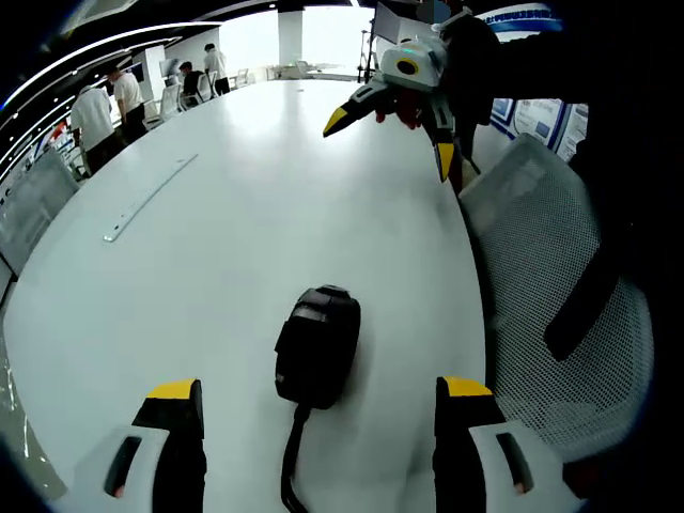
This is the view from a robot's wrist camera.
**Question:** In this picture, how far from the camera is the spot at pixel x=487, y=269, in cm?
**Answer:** 28.3

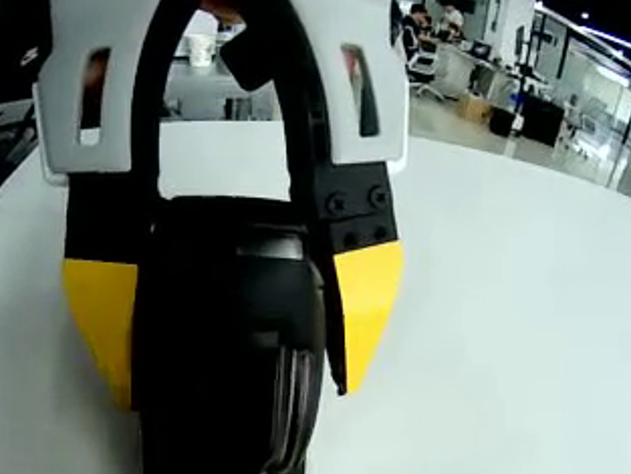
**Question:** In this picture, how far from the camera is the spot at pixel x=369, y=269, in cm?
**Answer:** 12.0

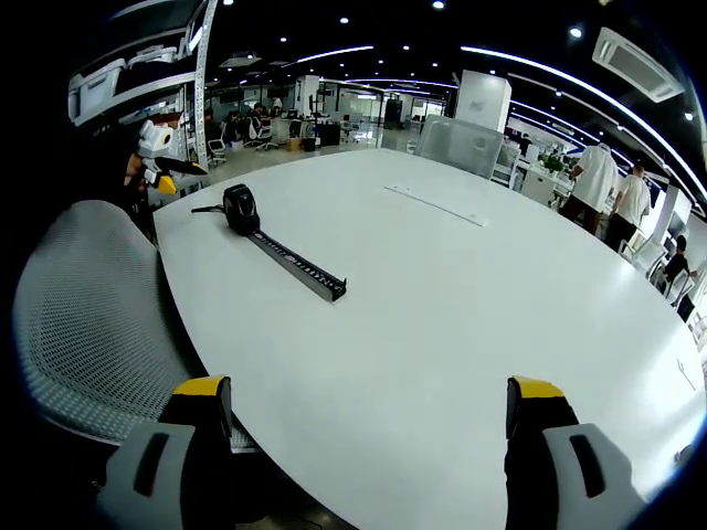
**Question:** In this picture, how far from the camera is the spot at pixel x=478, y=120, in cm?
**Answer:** 381.7

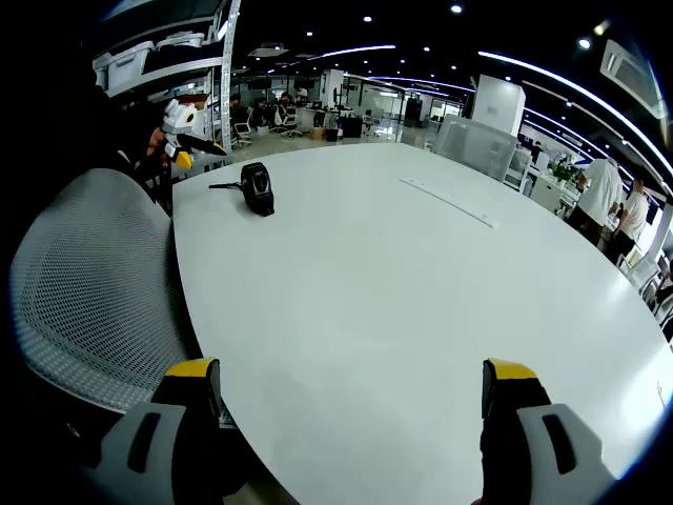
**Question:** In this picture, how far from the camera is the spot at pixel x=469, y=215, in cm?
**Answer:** 49.9

